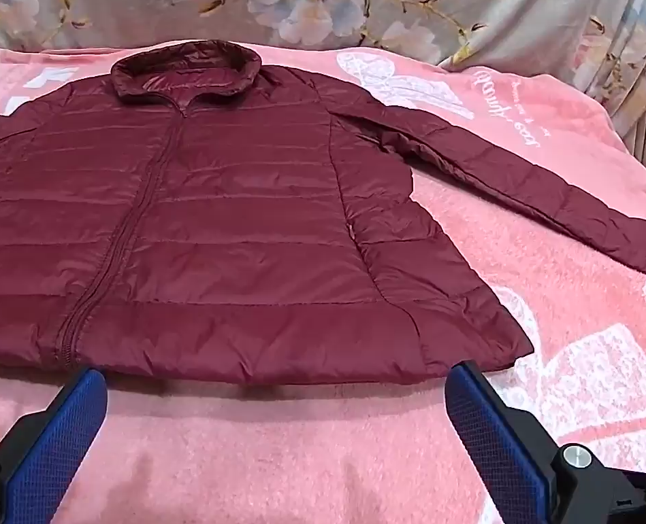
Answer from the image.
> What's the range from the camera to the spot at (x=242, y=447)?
Approximately 20.3 cm.
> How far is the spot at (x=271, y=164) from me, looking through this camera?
Approximately 40.3 cm.
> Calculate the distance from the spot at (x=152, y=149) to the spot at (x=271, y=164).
Approximately 13.5 cm.
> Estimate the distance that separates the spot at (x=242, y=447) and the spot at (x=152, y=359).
Approximately 6.6 cm.
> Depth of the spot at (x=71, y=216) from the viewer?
Approximately 30.2 cm.
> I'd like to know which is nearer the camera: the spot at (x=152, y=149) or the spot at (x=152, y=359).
The spot at (x=152, y=359).
